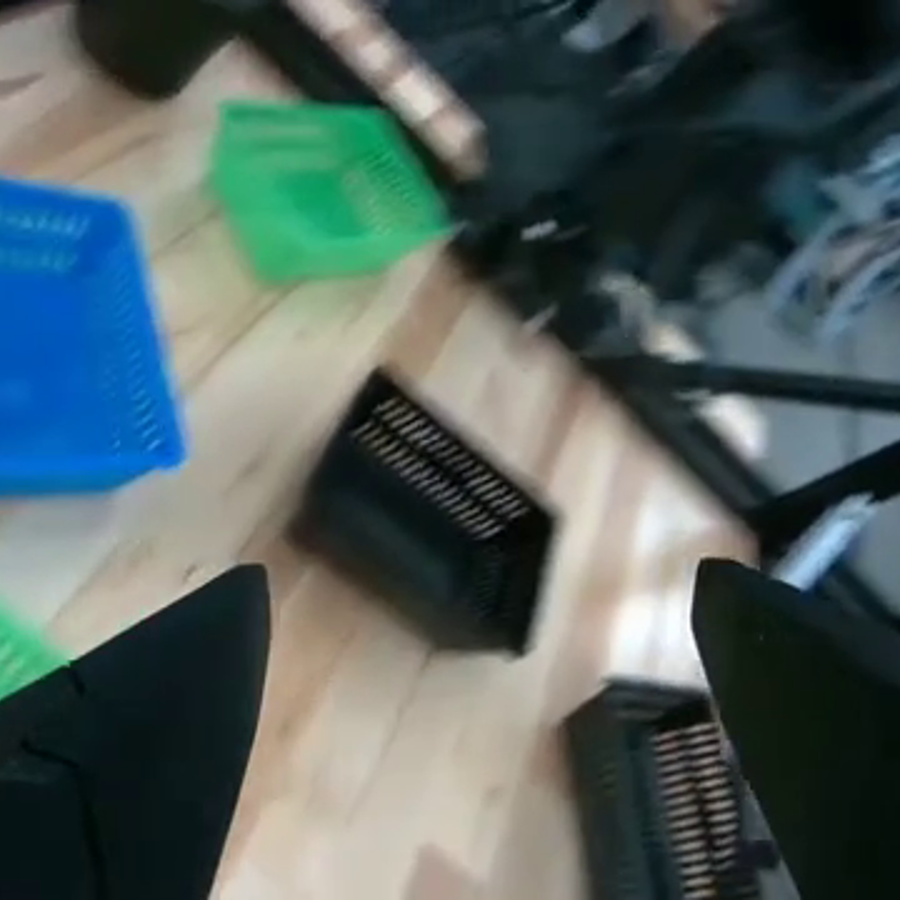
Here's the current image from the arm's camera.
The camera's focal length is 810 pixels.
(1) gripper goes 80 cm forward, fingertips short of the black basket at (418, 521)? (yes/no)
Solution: No.
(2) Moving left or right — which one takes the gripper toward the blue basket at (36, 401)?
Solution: Left.
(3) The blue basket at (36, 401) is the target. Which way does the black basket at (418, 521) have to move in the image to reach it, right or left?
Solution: Left.
